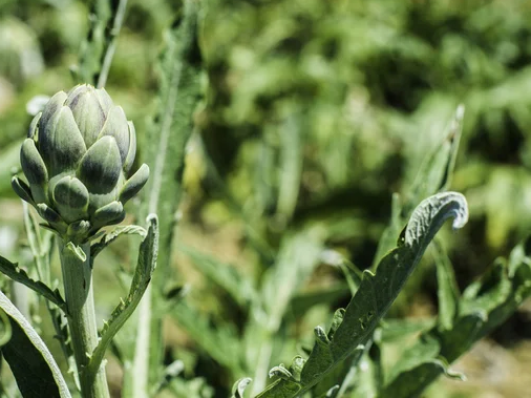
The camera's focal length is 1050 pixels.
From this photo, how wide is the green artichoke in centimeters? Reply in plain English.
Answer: 9.1 cm
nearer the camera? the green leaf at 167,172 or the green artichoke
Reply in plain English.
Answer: The green artichoke, by the look of it.
